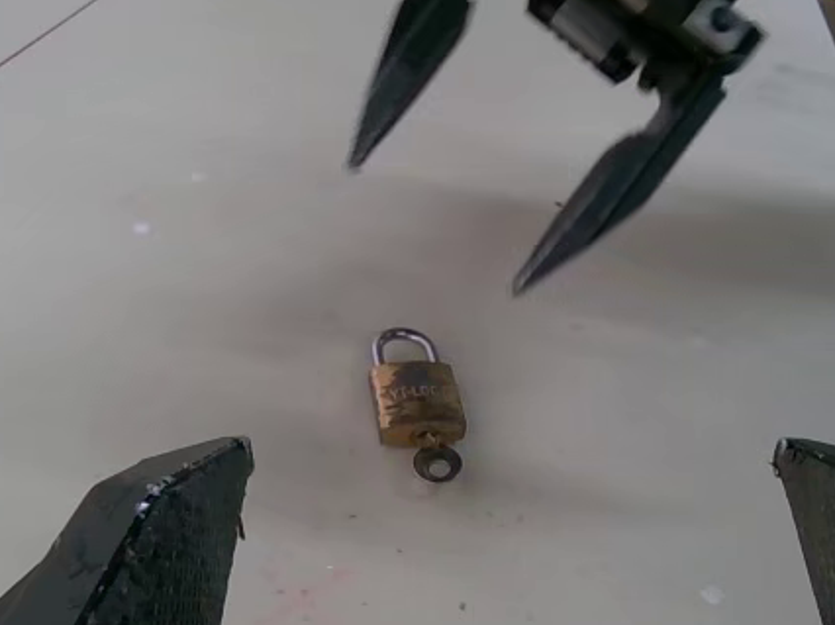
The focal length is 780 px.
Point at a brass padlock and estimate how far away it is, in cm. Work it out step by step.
Position in the image: (414, 392)
Opposite edges: (377, 411), (458, 398)
Size in pixels = √((458 − 377)² + (411 − 398)²) = 82 px
Physical size ≈ 2.1 cm
Depth = focal length × physical size ÷ size in pixels = 780 × 2.1 ÷ 82 = 20.0 cm
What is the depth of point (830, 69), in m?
0.41
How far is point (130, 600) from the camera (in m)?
0.07
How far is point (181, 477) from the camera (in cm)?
7.9
